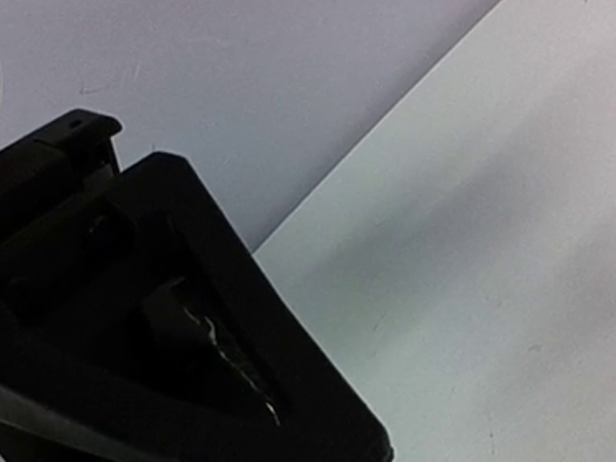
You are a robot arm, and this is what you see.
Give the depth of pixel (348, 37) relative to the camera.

505 millimetres

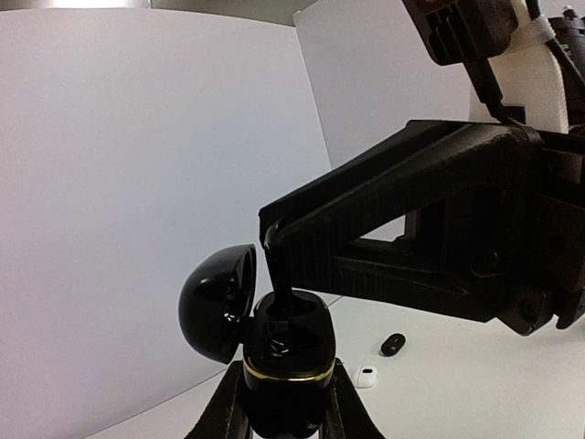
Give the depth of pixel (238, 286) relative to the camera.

88 millimetres

